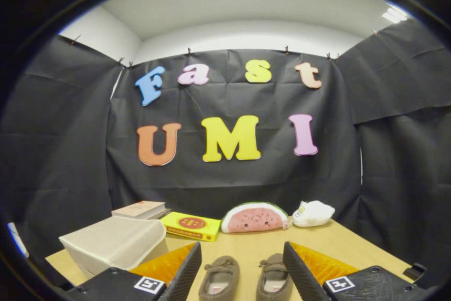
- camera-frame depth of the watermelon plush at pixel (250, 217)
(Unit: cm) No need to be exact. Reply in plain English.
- From where the picture was taken, the watermelon plush at pixel (250, 217) is about 70 centimetres away.
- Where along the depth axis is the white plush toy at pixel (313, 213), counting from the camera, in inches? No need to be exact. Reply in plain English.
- The range from the camera to the white plush toy at pixel (313, 213) is 27 inches.
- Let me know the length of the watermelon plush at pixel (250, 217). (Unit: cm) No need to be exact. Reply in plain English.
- The longest side of the watermelon plush at pixel (250, 217) is approximately 28 centimetres.
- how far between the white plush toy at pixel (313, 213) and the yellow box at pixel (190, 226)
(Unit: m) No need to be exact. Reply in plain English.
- The actual distance between the white plush toy at pixel (313, 213) and the yellow box at pixel (190, 226) is close to 0.54 metres.
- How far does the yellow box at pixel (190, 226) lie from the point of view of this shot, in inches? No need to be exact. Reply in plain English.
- Looking through the camera, the yellow box at pixel (190, 226) is about 26 inches away.
